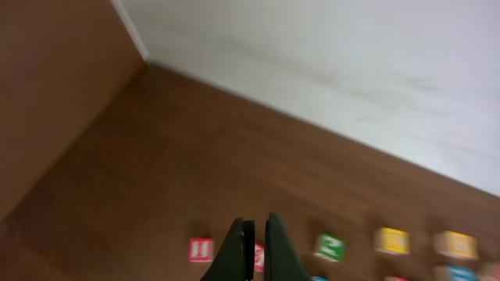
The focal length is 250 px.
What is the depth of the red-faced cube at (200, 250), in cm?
34.8
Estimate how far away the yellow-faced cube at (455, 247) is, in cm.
36.5
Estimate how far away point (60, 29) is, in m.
0.410
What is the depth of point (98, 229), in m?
0.419
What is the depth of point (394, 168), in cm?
45.6
